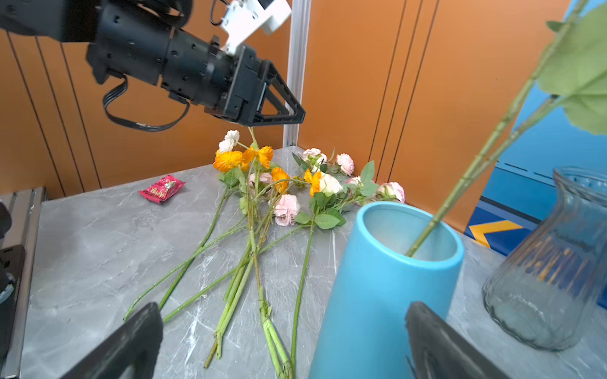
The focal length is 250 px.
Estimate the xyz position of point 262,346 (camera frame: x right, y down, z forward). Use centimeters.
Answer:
(-5.3, 18.4, 32.1)

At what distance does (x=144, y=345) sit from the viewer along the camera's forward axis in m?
0.082

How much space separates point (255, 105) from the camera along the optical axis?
9.50 inches

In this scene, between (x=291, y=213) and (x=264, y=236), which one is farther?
(x=291, y=213)

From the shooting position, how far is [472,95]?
1.736 feet

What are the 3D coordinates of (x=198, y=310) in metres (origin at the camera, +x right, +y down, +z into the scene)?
(-0.148, 0.157, 0.345)

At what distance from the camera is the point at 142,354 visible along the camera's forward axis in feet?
0.268

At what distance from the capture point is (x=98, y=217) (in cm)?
46.8

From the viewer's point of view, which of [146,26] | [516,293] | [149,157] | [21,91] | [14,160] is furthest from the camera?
[149,157]

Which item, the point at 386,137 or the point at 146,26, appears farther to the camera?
the point at 386,137

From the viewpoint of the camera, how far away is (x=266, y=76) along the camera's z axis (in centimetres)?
24.3

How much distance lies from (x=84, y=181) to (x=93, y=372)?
718mm

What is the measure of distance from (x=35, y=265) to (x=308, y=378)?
0.441m

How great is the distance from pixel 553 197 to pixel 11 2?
748 mm

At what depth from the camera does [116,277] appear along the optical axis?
14.40 inches

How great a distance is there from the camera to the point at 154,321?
0.289ft

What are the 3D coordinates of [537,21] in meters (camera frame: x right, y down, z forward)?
(0.394, -0.269, 0.437)

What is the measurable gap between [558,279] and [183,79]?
0.482 m

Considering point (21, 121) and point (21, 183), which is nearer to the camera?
point (21, 121)

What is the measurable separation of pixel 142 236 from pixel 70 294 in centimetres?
12.8

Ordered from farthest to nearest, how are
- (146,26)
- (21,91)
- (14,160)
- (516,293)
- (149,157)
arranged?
(149,157)
(14,160)
(21,91)
(516,293)
(146,26)

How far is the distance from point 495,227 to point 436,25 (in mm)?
424

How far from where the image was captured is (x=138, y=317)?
81 mm
